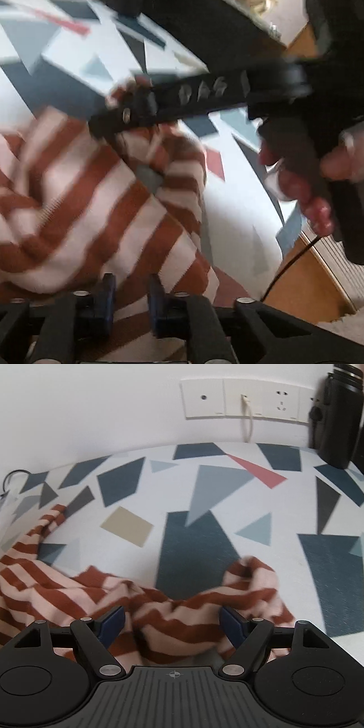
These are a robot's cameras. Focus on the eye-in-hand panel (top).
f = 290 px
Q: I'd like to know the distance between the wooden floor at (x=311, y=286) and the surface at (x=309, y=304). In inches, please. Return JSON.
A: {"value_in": 5.2}
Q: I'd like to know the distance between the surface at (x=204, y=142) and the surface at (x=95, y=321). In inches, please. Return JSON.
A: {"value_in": 12.2}
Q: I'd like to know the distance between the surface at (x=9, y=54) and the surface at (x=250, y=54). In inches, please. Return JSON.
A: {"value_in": 19.0}
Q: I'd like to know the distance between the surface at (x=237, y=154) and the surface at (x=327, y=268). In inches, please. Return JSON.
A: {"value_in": 62.8}
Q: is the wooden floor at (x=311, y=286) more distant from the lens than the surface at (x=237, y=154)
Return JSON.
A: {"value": true}
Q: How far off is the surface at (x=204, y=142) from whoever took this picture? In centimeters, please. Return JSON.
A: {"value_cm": 37.4}
